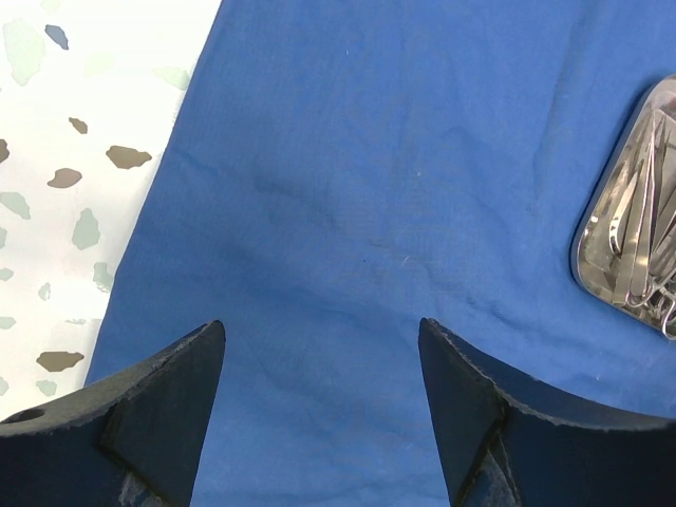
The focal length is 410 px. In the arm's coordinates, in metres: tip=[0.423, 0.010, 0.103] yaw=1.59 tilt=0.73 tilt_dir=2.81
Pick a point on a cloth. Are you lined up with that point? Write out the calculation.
Cloth: at (378, 166)
Where the gripper would land, going straight down: (281, 275)
Offset right in the image ~ 0.056 m
Offset up in the image ~ 0.061 m
Image right, in the arm's axes = (cos(yaw), sin(yaw)) = (cos(1.59), sin(1.59)) = (-0.019, 1.000)
Image up, in the arm's axes = (-sin(yaw), cos(yaw)) = (-1.000, -0.019)
Move = offset right * image right + offset up * image up = 0.056 * (-0.019, 1.000) + 0.061 * (-1.000, -0.019) = (-0.062, 0.055) m
Goal = tip + move = (0.423, 0.010) + (-0.062, 0.055) = (0.361, 0.065) m
Length of the move = sqrt((-0.062)**2 + 0.055**2) = 0.083 m
Lined up (within 0.02 m)? 0.083 >= 0.02, so no
